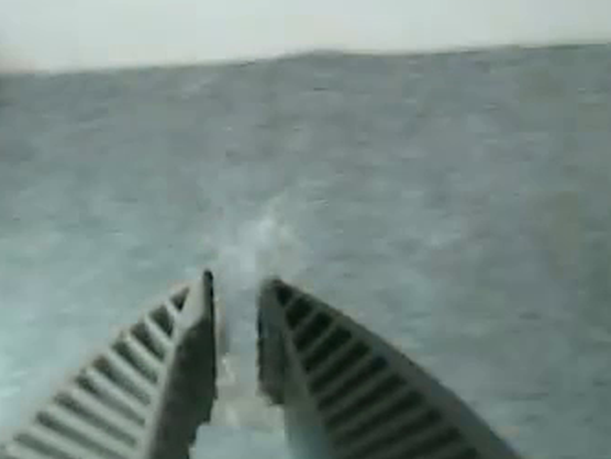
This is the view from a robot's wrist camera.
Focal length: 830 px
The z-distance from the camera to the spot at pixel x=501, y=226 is 41.0 cm.
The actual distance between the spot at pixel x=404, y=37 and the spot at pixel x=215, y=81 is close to 11.3 cm.
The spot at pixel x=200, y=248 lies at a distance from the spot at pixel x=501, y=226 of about 15.2 cm.
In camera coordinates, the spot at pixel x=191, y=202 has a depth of 44.3 cm.
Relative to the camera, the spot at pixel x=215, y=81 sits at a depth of 48.1 cm.
